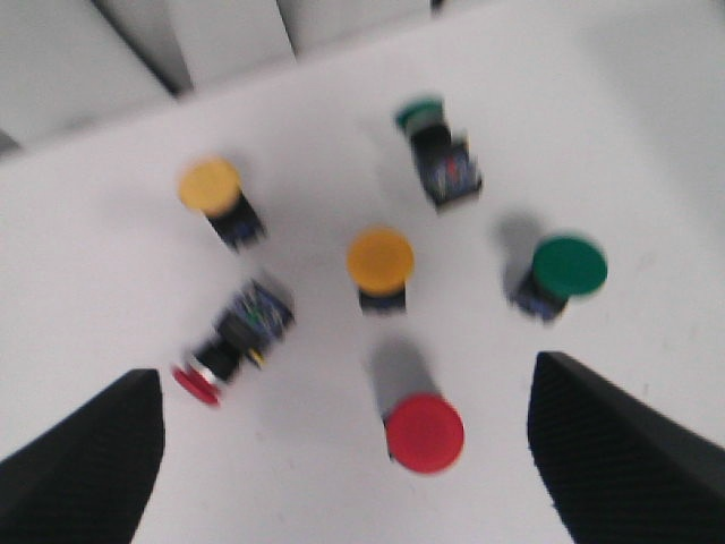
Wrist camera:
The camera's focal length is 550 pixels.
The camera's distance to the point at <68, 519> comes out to 2.9 inches.
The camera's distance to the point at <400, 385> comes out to 14.3 inches.
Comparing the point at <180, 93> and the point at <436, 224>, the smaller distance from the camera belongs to the point at <436, 224>.
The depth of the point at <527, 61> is 17.3 inches.
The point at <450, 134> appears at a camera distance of 15.6 inches.
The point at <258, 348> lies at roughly 13.9 inches from the camera.
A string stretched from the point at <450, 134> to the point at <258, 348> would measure 7.8 inches.
